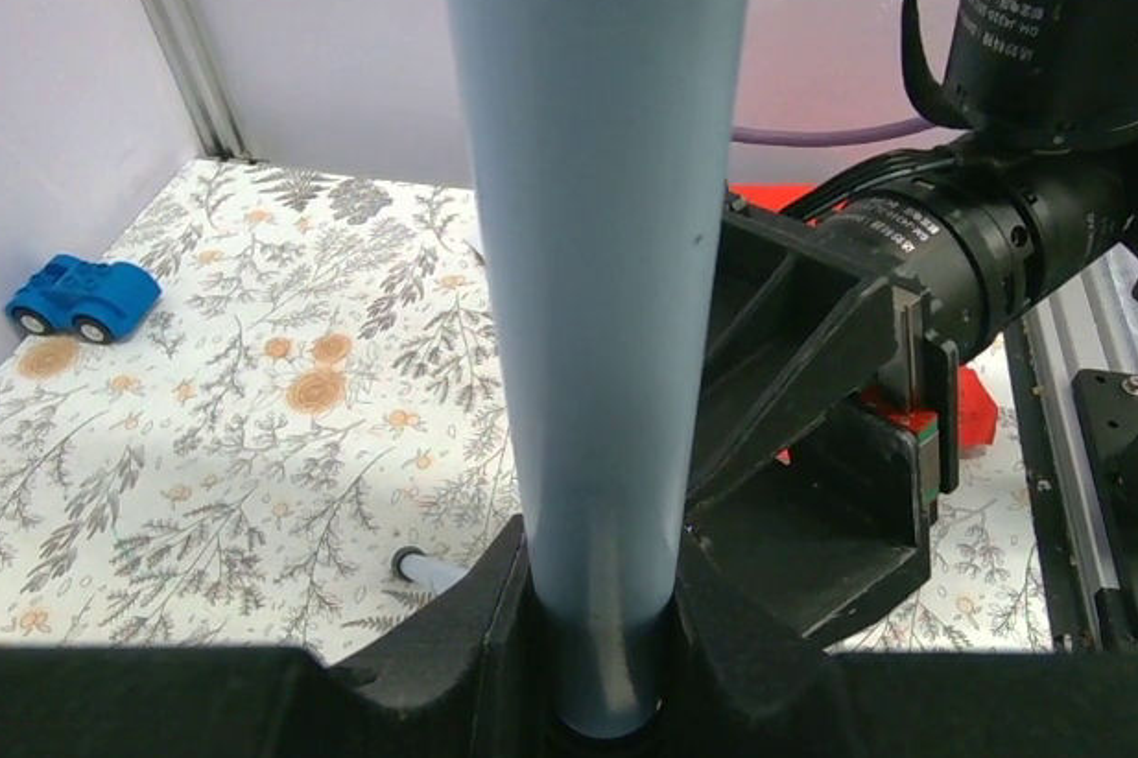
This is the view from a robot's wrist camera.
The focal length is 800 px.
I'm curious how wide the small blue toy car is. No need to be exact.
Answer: approximately 2 inches
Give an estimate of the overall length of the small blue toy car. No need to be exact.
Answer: approximately 4 inches
